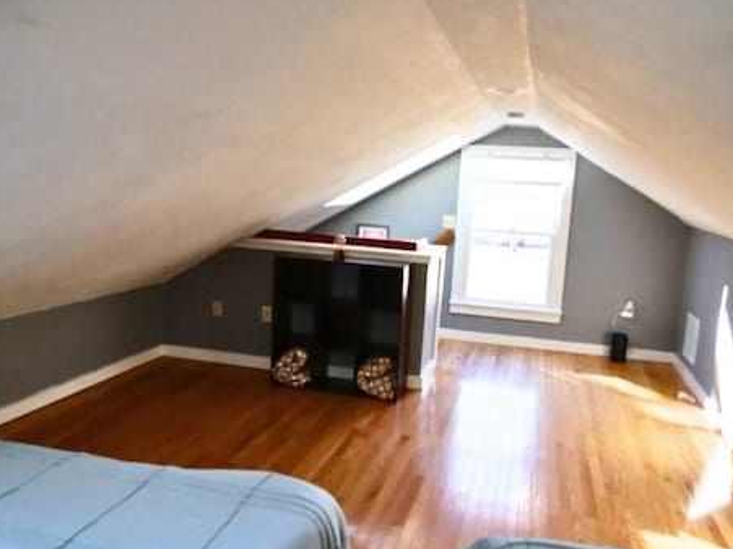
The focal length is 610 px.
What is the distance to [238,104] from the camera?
7.12 ft

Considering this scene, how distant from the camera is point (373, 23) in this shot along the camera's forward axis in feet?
6.73

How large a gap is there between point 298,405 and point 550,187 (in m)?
3.19

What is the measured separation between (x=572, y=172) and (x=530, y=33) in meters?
3.58

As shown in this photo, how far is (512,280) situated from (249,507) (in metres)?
4.51

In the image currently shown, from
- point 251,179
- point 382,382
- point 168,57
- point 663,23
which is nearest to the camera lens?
point 663,23

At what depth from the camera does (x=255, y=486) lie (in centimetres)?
190

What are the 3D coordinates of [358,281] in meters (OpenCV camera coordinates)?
(-0.06, 0.05, 4.44)

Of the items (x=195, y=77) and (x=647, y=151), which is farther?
(x=647, y=151)

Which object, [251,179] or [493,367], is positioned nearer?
[251,179]

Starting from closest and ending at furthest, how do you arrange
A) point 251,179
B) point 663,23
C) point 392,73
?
point 663,23, point 392,73, point 251,179

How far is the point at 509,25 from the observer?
2.17 metres

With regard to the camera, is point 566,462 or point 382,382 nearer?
point 566,462

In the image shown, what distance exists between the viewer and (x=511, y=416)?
401 cm

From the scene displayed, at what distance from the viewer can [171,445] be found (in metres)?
3.36

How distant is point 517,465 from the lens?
330 cm

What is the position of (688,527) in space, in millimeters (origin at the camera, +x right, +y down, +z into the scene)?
(1475, 1158, 2758)

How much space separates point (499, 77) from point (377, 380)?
7.03 ft

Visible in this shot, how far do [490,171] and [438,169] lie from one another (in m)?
0.49

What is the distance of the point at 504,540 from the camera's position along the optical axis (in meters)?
1.59

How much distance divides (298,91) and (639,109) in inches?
49.1

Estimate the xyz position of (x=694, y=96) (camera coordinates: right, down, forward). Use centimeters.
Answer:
(86, -47, 159)

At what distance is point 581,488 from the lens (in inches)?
121
